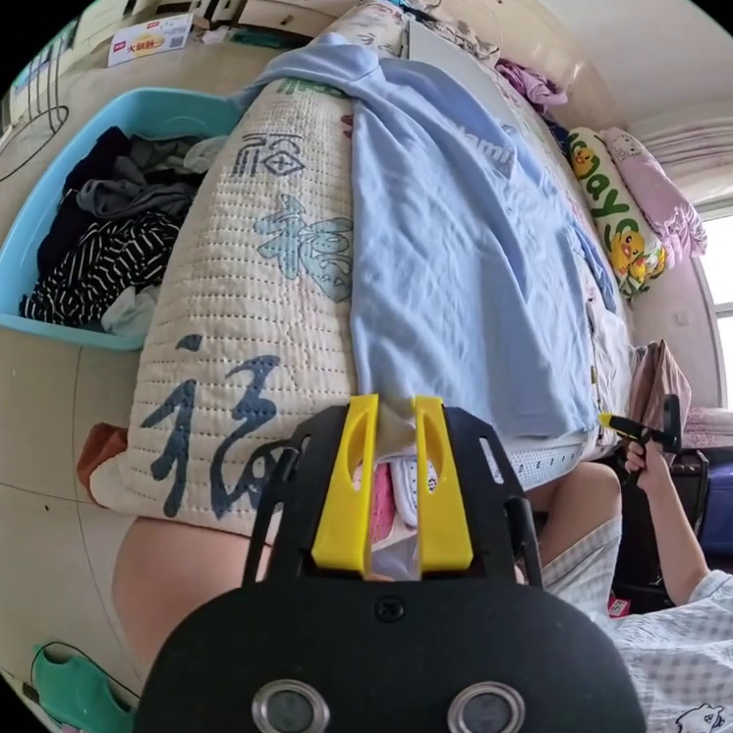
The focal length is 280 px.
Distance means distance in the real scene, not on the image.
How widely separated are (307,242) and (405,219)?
0.090 meters

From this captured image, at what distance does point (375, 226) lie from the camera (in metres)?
0.197

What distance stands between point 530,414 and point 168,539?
0.290m

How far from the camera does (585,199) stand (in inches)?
36.47

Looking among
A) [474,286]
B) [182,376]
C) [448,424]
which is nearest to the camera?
[448,424]

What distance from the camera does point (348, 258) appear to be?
0.189 metres

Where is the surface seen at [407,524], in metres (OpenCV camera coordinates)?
(0.026, 0.104, 0.163)

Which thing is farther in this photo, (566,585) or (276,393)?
(566,585)

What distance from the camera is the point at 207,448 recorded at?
0.121m

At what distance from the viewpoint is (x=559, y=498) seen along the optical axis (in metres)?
0.376

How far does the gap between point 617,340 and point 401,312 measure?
708 millimetres

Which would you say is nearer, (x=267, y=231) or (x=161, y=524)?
(x=161, y=524)

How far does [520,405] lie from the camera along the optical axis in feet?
0.765

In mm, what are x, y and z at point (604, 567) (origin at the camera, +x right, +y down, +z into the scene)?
(344, 288, 232)

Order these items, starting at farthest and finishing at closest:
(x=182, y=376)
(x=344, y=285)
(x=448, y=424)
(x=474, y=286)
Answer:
(x=474, y=286)
(x=344, y=285)
(x=182, y=376)
(x=448, y=424)

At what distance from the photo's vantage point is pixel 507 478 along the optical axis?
7.4 cm

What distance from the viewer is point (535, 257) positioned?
33.7 cm

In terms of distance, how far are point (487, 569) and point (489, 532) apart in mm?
11

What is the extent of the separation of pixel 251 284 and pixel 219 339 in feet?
0.122

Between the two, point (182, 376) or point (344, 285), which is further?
point (344, 285)

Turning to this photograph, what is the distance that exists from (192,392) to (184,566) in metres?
0.089

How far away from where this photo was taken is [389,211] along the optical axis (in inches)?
8.25

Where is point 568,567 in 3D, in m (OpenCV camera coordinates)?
(0.282, 0.281, 0.254)
